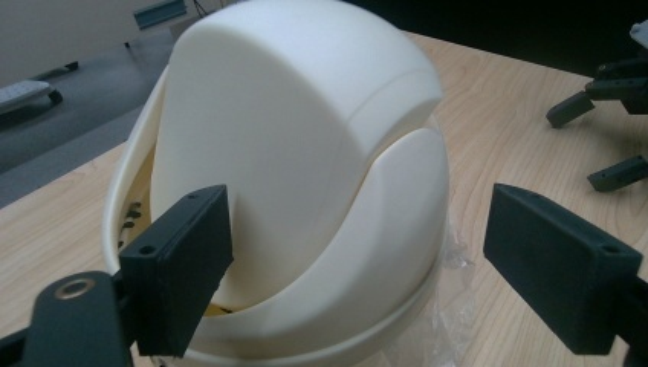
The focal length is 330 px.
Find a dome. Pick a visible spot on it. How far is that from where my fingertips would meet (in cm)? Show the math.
Where the fingertips would meet: at (352, 205), depth ≈ 11.4 cm
Dome: at (306, 153), depth ≈ 8.9 cm
Ahead = object depth − fingertip depth = 8.9 − 11.4 = -2.5 cm
Right of the fingertips ≈ -1.4 cm
Down from the fingertips ≈ -1.5 cm
Distance = √(ahead² + right² + down²) = √((-2.5)² + (-1.4)² + (-1.5)²) = 3.2 cm
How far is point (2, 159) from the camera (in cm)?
131.7
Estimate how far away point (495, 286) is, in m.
0.242
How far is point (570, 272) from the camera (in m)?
0.070
